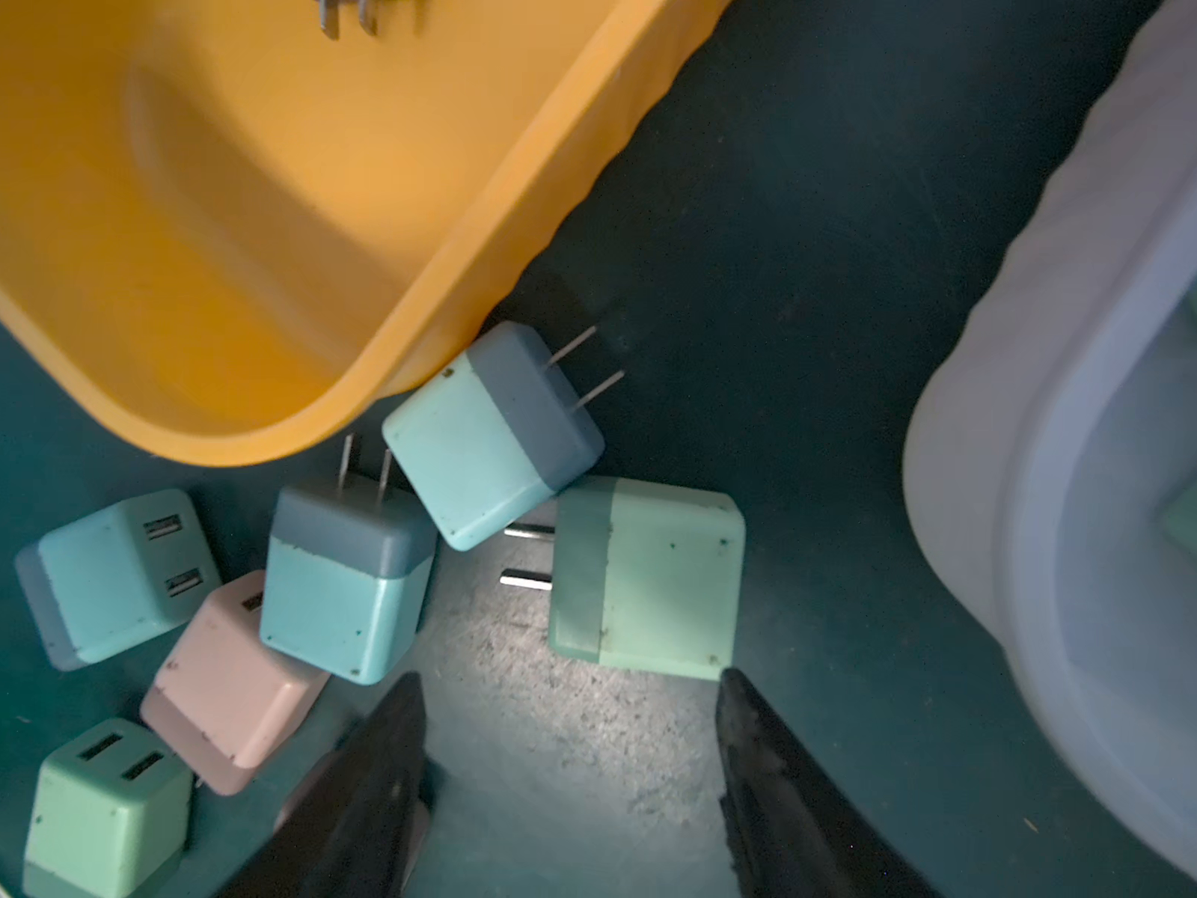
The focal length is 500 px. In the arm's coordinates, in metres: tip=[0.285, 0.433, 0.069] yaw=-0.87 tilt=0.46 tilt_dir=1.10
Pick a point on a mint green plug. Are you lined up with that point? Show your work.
Mint green plug: pixel (647, 578)
Going straight down, the gripper lands at: (603, 643)
Gap right in the image ≈ 0.011 m
Gap up in the image ≈ 0.016 m
Image right, in the arm's axes = (cos(yaw), sin(yaw)) = (cos(-0.87), sin(-0.87)) = (0.645, -0.764)
Image up, in the arm's axes = (-sin(yaw), cos(yaw)) = (0.764, 0.645)
Move = gap right · image right + gap up · image up = 0.011 · (0.645, -0.764) + 0.016 · (0.764, 0.645) = (0.019, 0.002) m
New position = tip + move = (0.285, 0.433) + (0.019, 0.002) = (0.304, 0.435) m
Length of the move = √(0.019² + 0.002²) = 0.019 m
Lined up (within 0.02 m)? 0.019 < 0.02, so yes
